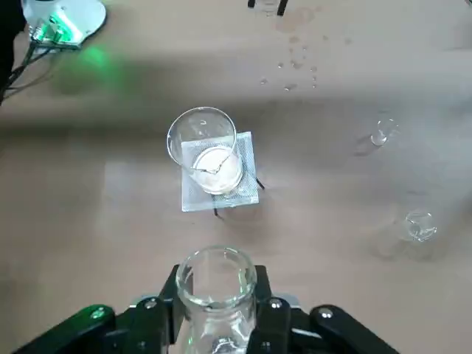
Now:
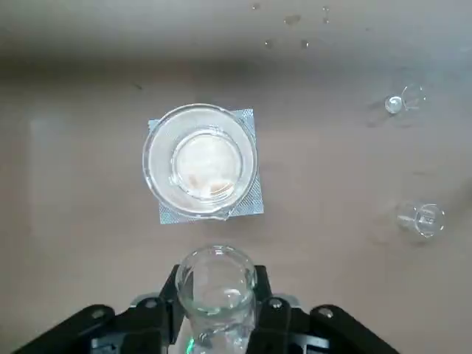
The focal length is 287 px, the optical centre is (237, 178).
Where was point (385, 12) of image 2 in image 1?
[358, 76]
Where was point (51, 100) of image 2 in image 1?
[121, 148]
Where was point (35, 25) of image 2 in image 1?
[120, 105]
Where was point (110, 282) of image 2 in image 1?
[143, 284]
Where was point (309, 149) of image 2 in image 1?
[307, 174]
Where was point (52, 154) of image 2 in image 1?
[116, 183]
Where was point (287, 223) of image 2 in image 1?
[292, 236]
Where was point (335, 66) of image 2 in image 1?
[324, 114]
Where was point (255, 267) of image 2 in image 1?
on the gripper
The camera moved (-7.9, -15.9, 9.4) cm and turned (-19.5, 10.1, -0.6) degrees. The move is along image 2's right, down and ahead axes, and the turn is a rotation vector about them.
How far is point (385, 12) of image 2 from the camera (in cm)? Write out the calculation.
Match in image 1: (358, 76)
Lens distortion: small
With the camera's turn undone = (358, 76) rotated by (19.5, -10.1, 0.6) degrees = (321, -42)
Shift in x = 321 − 385 = -64 px
Pixels from centre = 321 − 237 = 84 px
Depth = (focal length × move right − pixels from centre × move ahead) / shift = (287 × (-7.9) − 84 × 9.4) / (-64) = (-2267.3 − 789.6) / (-64) = -3056.9 / (-64) = 47.8 cm
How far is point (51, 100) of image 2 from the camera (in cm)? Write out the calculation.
Match in image 1: (121, 148)
Lens distortion: small
With the camera's turn undone = (121, 148) rotated by (19.5, -10.1, 0.6) degrees = (40, 30)
Shift in y = 30 − 100 = -70 px
Pixels from centre = 30 − 178 = -148 px
Depth = (focal length × move down − pixels from centre × move ahead) / shift = (287 × (-15.9) − (-148) × 9.4) / (-70) = (-4563.3 − (-1391.2)) / (-70) = -3172.1 / (-70) = 45.3 cm
